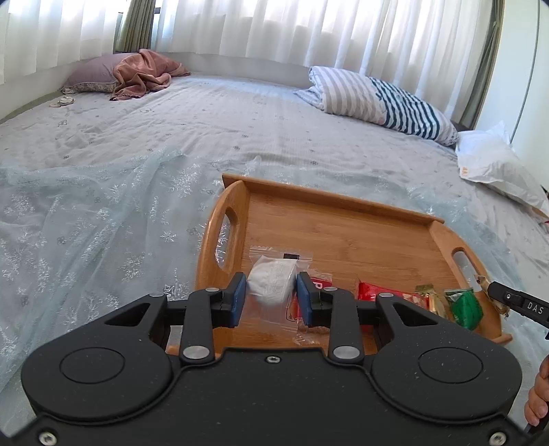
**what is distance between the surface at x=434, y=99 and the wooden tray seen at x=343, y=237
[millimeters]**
Roughly 1696 millimeters.

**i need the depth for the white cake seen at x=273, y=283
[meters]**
0.142 meters.

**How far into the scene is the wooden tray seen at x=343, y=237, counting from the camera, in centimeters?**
That's 30.8 centimeters.

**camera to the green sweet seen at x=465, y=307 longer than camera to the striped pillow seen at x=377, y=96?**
no

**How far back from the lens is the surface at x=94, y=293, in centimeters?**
I'd say 17.2 centimeters.

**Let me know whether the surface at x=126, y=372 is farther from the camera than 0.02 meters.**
yes

